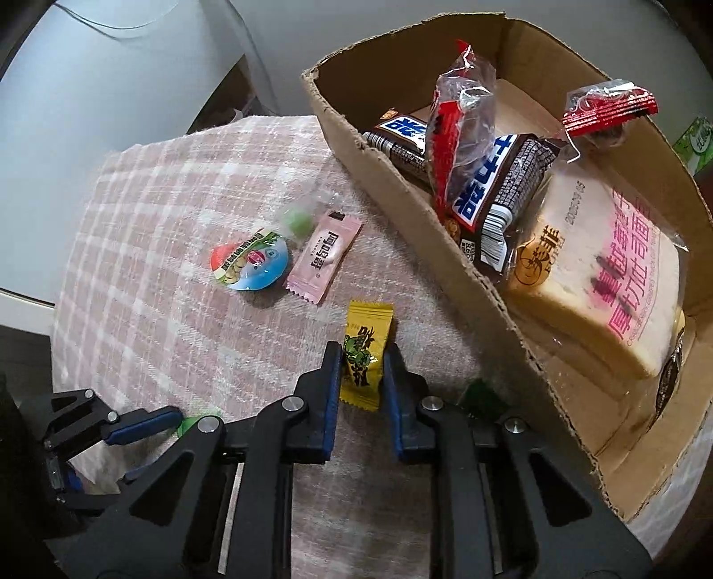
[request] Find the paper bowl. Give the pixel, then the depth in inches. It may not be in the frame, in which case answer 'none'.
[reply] none
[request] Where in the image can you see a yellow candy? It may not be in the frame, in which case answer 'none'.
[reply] (366,352)
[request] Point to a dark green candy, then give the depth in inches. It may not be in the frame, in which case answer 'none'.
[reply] (484,397), 3.7in
